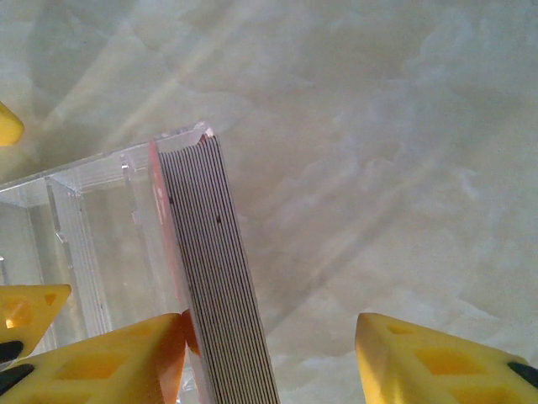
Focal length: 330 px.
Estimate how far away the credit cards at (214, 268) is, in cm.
9.5
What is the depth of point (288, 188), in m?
0.170
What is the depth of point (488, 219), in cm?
16.6
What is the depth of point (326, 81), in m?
0.171
